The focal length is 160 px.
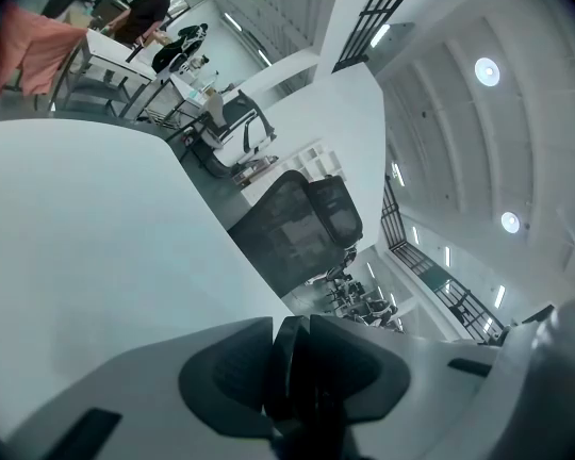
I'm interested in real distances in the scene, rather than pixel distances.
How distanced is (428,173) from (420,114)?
2349mm

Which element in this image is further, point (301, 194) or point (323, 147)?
point (323, 147)

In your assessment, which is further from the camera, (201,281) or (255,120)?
(255,120)

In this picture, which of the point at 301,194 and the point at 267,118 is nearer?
the point at 301,194

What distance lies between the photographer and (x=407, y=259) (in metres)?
5.040

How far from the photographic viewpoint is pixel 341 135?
303.5 cm

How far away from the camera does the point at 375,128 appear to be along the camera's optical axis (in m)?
2.970

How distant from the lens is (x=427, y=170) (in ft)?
16.818

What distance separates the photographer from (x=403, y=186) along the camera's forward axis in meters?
7.047

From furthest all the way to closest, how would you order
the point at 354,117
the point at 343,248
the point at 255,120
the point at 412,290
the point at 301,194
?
1. the point at 412,290
2. the point at 354,117
3. the point at 255,120
4. the point at 343,248
5. the point at 301,194

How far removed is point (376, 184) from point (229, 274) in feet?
12.902

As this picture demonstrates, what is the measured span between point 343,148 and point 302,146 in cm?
85.9

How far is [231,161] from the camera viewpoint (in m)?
2.158

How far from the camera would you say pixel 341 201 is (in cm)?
69.3

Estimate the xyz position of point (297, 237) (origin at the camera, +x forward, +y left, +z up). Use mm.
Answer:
(727, -46, -36)

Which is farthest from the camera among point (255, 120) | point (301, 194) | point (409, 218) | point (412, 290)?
point (409, 218)

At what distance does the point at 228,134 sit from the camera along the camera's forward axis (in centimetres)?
189.3

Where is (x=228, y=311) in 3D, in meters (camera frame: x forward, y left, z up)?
(0.285, 0.117, -0.159)

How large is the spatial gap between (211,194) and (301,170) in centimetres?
191.7

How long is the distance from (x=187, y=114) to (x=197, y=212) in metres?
2.326

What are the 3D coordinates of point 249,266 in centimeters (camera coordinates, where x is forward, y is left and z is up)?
(43.3, 10.5, -10.1)

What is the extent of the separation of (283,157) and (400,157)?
635.0 cm

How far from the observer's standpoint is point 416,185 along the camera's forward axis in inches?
240.48
